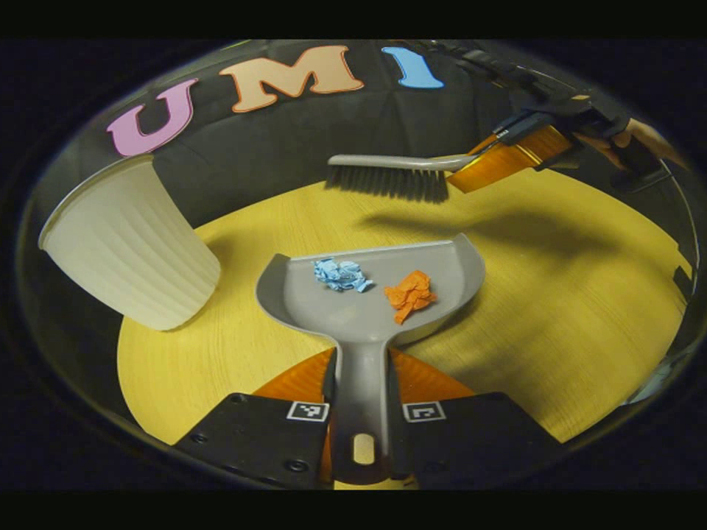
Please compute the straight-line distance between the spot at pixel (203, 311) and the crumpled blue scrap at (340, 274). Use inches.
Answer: 7.1
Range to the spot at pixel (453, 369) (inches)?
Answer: 5.4
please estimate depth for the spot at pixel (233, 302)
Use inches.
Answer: 9.2
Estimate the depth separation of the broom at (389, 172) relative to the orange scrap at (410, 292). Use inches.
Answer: 1.3
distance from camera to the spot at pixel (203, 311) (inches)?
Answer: 9.3
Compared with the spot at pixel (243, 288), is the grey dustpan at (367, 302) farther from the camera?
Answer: No.
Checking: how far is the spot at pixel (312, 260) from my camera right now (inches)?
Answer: 9.5
